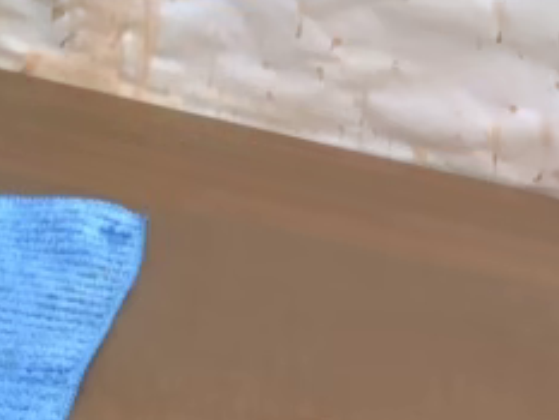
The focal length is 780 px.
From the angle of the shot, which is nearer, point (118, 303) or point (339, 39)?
point (118, 303)

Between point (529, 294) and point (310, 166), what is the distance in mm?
186

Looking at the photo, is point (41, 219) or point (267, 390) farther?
point (41, 219)

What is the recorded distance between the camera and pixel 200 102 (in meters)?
0.614

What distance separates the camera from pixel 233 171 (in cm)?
54.2

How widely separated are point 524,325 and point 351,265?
0.360 feet

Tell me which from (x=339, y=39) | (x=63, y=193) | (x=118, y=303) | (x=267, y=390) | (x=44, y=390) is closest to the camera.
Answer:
(x=44, y=390)

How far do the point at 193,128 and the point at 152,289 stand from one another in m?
0.206

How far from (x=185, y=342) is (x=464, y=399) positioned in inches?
5.49

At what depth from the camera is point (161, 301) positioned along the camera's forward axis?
0.401 m

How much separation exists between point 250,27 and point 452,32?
0.486 ft

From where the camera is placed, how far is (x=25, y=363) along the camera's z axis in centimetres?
34.2

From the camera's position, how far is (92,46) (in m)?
0.604

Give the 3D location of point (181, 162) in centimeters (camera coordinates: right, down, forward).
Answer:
(-6.3, -3.1, 53.6)

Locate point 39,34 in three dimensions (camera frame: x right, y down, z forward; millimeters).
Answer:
(-169, -125, 603)

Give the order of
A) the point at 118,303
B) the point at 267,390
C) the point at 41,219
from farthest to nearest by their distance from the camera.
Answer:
the point at 41,219
the point at 118,303
the point at 267,390

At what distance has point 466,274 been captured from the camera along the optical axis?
484mm

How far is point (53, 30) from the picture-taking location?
60.1 cm

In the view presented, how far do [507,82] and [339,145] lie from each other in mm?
139

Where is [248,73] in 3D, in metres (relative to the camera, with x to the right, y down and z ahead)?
(-0.021, -0.101, 0.603)

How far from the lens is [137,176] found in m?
0.508

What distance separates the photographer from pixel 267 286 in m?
0.430
